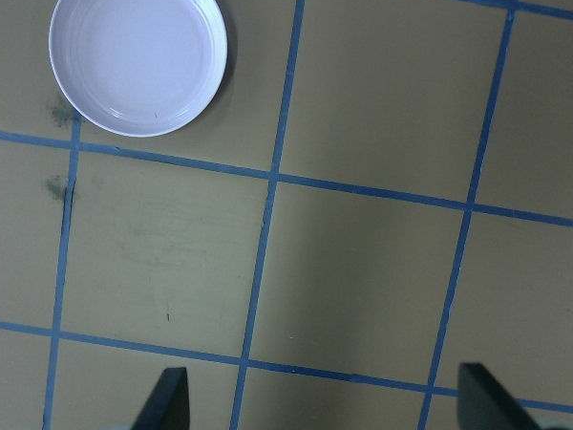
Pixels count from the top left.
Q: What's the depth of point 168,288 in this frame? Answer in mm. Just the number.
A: 551
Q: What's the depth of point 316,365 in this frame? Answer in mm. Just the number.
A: 563
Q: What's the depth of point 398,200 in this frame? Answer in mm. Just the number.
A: 537
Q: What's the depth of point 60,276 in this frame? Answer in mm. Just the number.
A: 549
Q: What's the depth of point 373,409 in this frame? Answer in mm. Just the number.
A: 570
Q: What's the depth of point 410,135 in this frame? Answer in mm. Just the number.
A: 527
